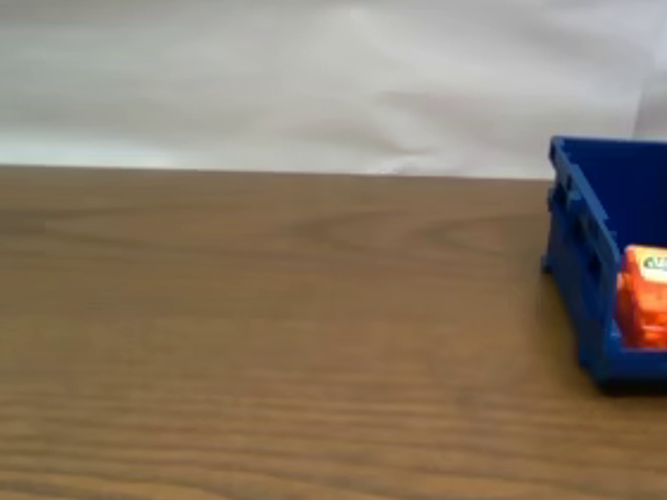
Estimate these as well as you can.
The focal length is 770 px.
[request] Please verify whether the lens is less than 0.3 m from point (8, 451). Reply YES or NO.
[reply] NO
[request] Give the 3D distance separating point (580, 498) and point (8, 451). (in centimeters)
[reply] roughly 25.4 cm
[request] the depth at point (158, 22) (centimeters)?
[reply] It's roughly 57.8 cm from the lens.
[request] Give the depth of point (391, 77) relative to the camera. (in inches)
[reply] Its depth is about 22.9 in.
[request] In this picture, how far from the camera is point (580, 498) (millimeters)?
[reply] About 321 mm from the camera.
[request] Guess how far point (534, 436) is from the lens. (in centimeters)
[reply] Point (534, 436) sits about 35.6 cm away.
